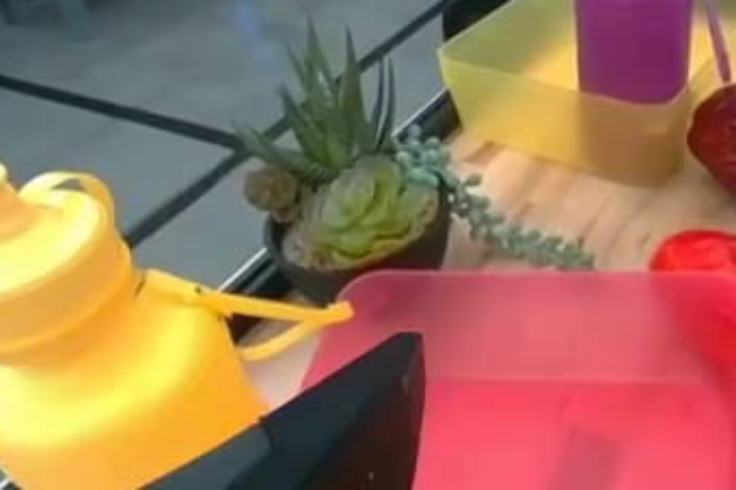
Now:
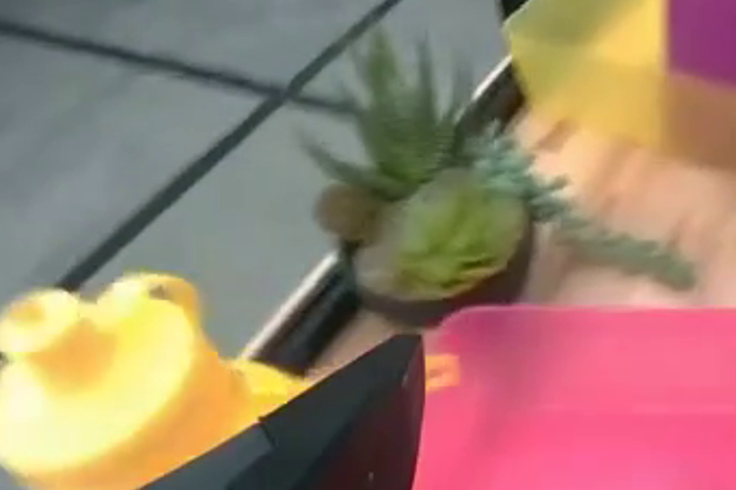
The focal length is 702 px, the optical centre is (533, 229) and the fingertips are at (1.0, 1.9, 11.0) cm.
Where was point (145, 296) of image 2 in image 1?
[67, 184]
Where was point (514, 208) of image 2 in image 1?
[429, 194]
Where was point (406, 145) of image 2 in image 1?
[332, 134]
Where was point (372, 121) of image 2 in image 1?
[302, 113]
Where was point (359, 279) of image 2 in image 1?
[286, 258]
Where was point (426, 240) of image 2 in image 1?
[344, 215]
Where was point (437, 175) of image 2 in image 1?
[358, 162]
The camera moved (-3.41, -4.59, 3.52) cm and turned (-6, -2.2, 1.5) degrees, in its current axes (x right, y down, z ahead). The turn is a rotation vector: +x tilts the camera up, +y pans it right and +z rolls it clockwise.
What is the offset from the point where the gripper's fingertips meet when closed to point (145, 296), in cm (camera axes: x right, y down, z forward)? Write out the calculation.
Match in image 1: (67, 184)
Lens distortion: small
Corrected for the turn = (67, 184) rotated by (6, 2.2, -1.5) degrees = (98, 123)
Disparity in y = 123 − 296 = -173 px
Pixels from centre = 123 − 229 = -106 px
Depth = (focal length × move down − pixels from centre × move ahead) / disparity = (702 × (-4.59) − (-106) × 3.52) / (-173) = (-3222.18 − (-373.12)) / (-173) = -2849.06 / (-173) = 16.5 cm
Right of the camera = (x − centre x) × depth / focal length = (145 − 533) × 16.5 / 702 = -9.1 cm
Down from the camera = (y − centre y) × depth / focal length = (296 − 229) × 16.5 / 702 = 1.6 cm
Offset = (right, down, depth) − fingertips = (-9.1, 1.6, 16.5) − (1.0, 1.9, 11.0) = (-10.1, -0.3, 5.5) cm
Between the fingers? no
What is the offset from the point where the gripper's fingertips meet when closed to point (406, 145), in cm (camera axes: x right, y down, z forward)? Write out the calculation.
Match in image 1: (332, 134)
Lens distortion: small
Corrected for the turn = (332, 134) rotated by (6, 2.2, -1.5) degrees = (354, 64)
Disparity in y = 64 − 145 = -81 px
Pixels from centre = 64 − 229 = -165 px
Depth = (focal length × move down − pixels from centre × move ahead) / disparity = (702 × (-4.59) − (-165) × 3.52) / (-81) = (-3222.18 − (-580.8)) / (-81) = -2641.38 / (-81) = 32.6 cm
Right of the camera = (x − centre x) × depth / focal length = (406 − 533) × 32.6 / 702 = -5.9 cm
Down from the camera = (y − centre y) × depth / focal length = (145 − 229) × 32.6 / 702 = -3.9 cm
Offset = (right, down, depth) − fingertips = (-5.9, -3.9, 32.6) − (1.0, 1.9, 11.0) = (-6.9, -5.8, 21.6) cm
Between the fingers? no
